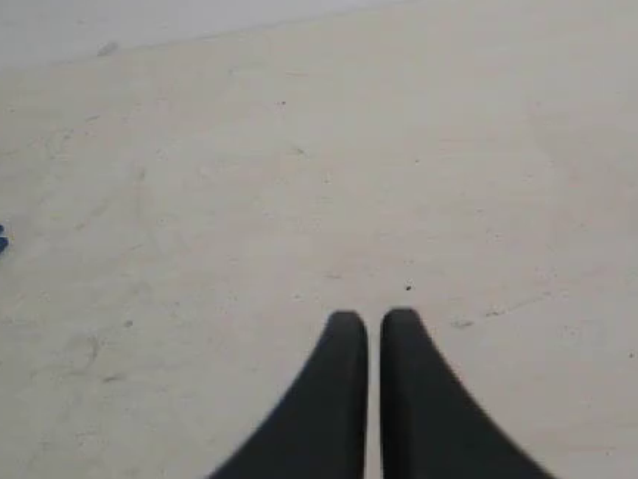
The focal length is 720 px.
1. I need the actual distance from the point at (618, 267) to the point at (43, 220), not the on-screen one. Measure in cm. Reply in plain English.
Straight-line distance, the point at (618, 267) to the point at (43, 220): 36.5 centimeters.
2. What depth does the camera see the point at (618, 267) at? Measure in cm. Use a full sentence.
The point at (618, 267) appears at a camera distance of 36.7 centimeters.
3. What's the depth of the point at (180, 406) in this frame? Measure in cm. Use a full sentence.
From the viewpoint of this photo, the point at (180, 406) is 36.1 centimeters away.
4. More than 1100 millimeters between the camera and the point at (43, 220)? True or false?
False.
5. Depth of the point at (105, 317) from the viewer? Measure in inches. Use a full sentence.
From the viewpoint of this photo, the point at (105, 317) is 16.5 inches away.
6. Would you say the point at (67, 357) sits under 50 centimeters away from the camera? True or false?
True.
